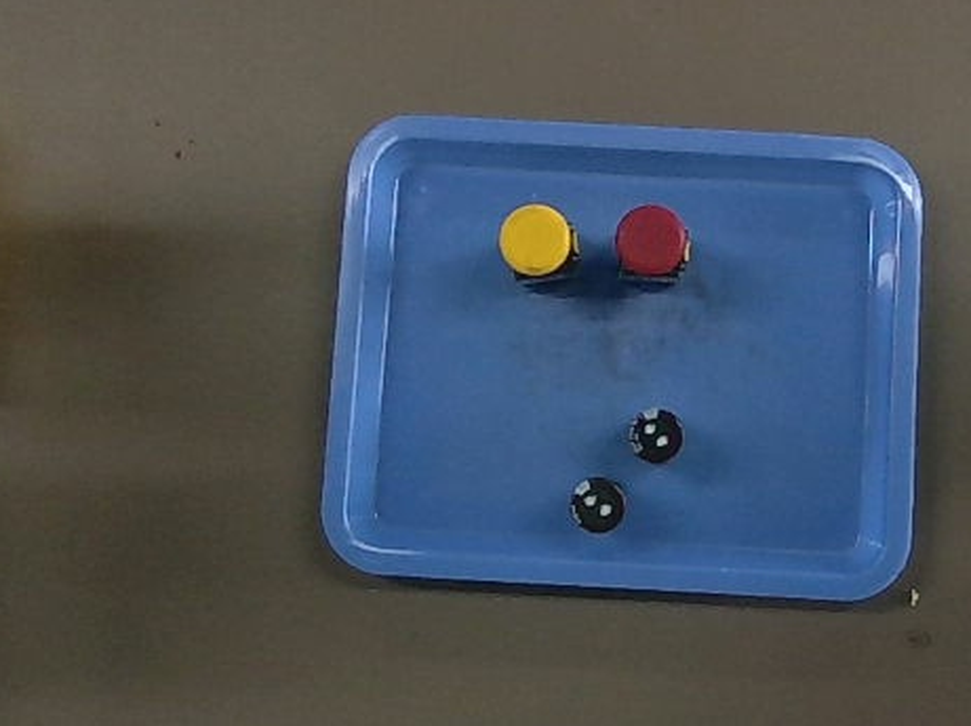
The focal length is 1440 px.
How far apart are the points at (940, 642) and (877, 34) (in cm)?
36.3
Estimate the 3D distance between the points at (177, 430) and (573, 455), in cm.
23.3
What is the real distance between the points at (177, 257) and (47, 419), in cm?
12.0
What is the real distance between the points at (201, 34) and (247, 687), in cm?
38.9
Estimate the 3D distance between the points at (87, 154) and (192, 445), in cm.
18.6
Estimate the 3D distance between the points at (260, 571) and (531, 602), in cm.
16.0
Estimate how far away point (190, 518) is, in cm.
84.3
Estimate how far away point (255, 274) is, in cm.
85.7
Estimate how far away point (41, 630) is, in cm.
83.2
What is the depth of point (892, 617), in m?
0.837
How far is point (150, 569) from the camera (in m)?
0.840
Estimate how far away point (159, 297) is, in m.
0.856
